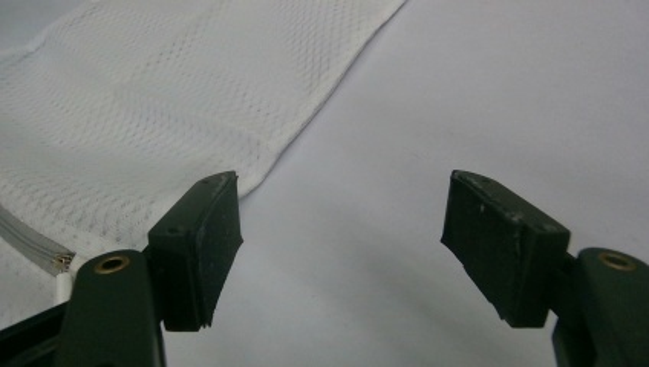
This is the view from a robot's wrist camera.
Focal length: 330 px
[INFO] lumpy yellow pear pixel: Can't see any lumpy yellow pear
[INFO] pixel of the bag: (167, 115)
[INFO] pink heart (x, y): No pink heart in this image
